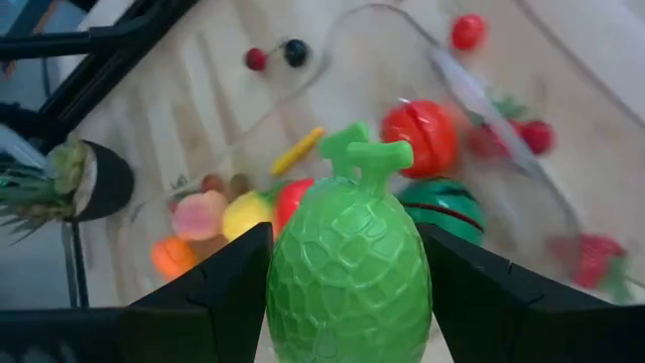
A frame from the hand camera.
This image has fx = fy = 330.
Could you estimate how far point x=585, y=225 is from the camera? 20.2 centimeters.
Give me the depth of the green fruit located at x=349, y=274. 7.5 centimeters.
